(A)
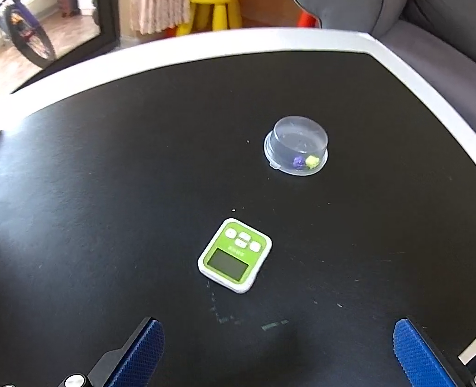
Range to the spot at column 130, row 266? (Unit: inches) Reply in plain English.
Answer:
It's 7.6 inches away.
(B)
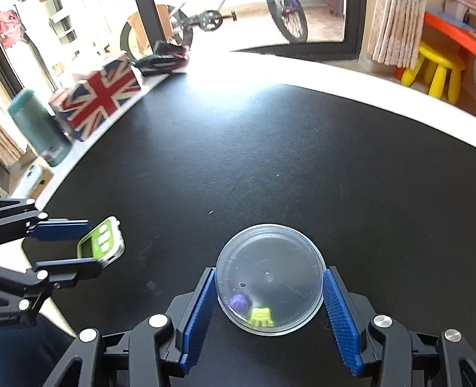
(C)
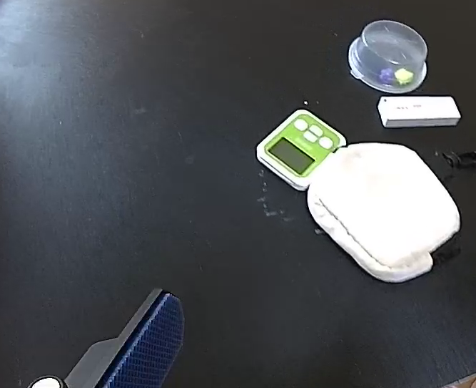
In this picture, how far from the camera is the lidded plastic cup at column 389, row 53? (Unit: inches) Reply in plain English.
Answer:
Maybe 11.1 inches.
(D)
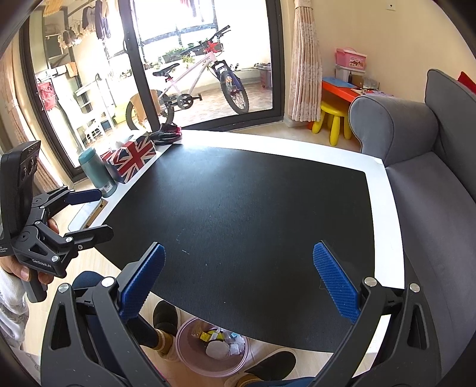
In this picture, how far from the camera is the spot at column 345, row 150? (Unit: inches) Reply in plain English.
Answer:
Approximately 19.4 inches.
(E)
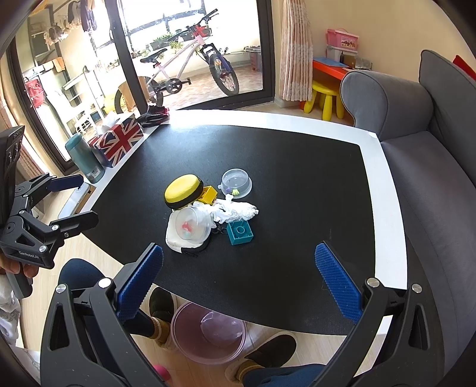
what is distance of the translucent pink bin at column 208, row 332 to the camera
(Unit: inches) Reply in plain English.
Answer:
Approximately 20.8 inches.
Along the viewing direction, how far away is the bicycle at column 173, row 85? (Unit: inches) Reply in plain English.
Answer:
Depth: 53.8 inches.
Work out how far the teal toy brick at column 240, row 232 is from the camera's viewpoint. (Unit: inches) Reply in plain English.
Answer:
It's about 10.7 inches away.
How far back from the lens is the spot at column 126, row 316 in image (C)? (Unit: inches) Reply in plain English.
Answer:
Around 8.7 inches.
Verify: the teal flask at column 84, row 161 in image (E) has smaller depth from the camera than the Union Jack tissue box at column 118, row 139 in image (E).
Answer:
Yes.
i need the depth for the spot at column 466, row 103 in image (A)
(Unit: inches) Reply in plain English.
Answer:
About 17.9 inches from the camera.
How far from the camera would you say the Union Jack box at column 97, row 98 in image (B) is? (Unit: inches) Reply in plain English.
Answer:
Approximately 15.1 inches.
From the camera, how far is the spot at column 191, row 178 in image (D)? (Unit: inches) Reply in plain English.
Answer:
That's 18.8 inches.
